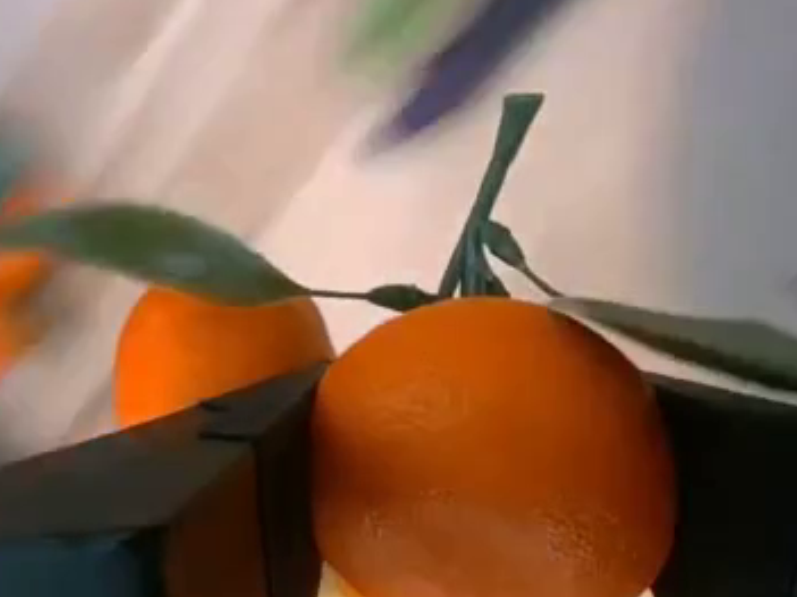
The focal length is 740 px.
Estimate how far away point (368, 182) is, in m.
0.321
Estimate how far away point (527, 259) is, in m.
0.314
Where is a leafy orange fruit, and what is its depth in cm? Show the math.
Pixel: (493, 471)
Endpoints: (314, 474), (673, 474)
Span in pixels = 673 − 314 = 359 px
True span ≈ 4.0 cm
Distance = focal length × true span / span in pixels = 740 × 4.0 / 359 = 8.2 cm
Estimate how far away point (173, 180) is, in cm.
33.1
